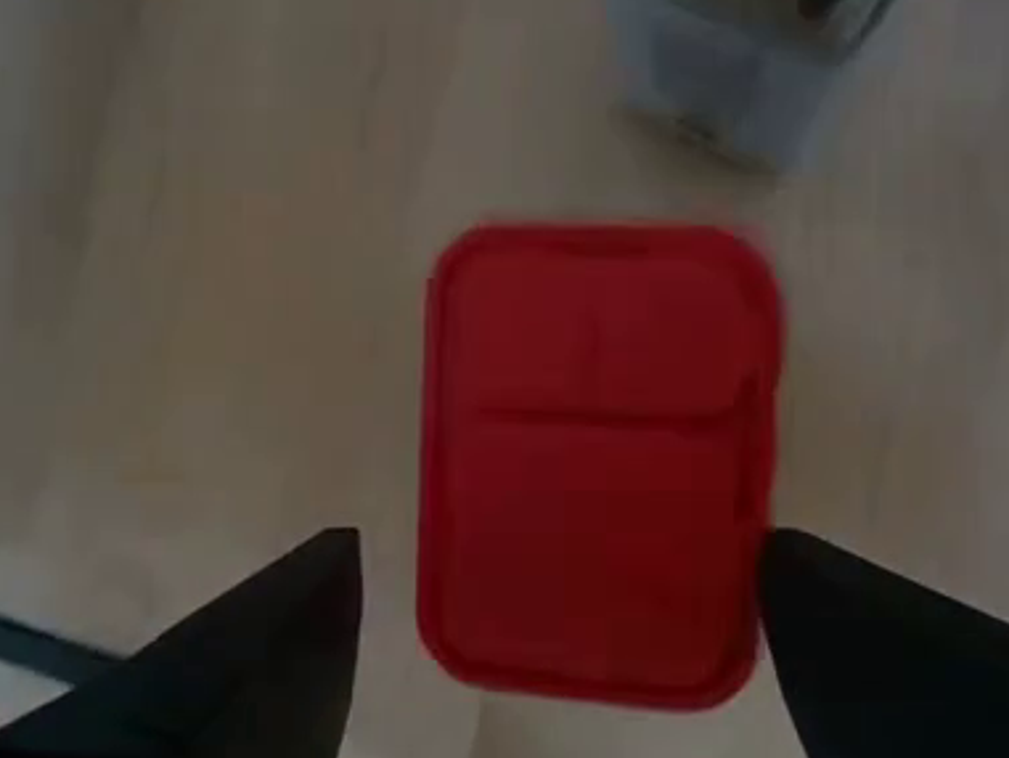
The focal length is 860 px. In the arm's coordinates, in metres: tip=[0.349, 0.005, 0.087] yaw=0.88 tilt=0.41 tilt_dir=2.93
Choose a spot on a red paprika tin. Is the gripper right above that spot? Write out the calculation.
Red paprika tin: at (599, 459)
Going straight down, the gripper lands at: (568, 568)
Error right in the image ≈ 0.004 m
Error up in the image ≈ 0.014 m
Image right, in the arm's axes = (cos(yaw), sin(yaw)) = (cos(0.88), sin(0.88)) = (0.637, 0.771)
Image up, in the arm's axes = (-sin(yaw), cos(yaw)) = (-0.771, 0.637)
Move = error right × image right + error up × image up = 0.004 × (0.637, 0.771) + 0.014 × (-0.771, 0.637) = (-0.008, 0.012) m
Target = tip + move = (0.349, 0.005) + (-0.008, 0.012) = (0.341, 0.017) m
Length of the move = √((-0.008)² + 0.012²) = 0.014 m
Lined up (within 0.02 m)? 0.014 < 0.02, so yes
